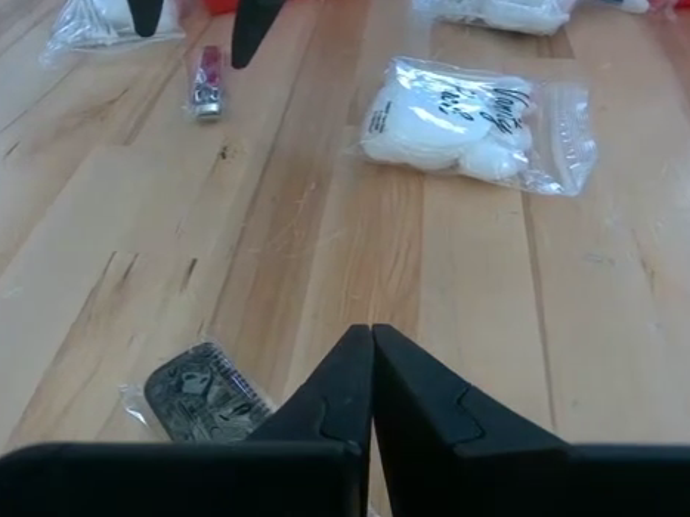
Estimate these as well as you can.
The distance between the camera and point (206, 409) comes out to 16cm.
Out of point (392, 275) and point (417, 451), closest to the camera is point (417, 451).
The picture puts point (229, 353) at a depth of 17cm.
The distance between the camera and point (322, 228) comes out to 21cm.
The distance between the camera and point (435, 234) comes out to 21cm.
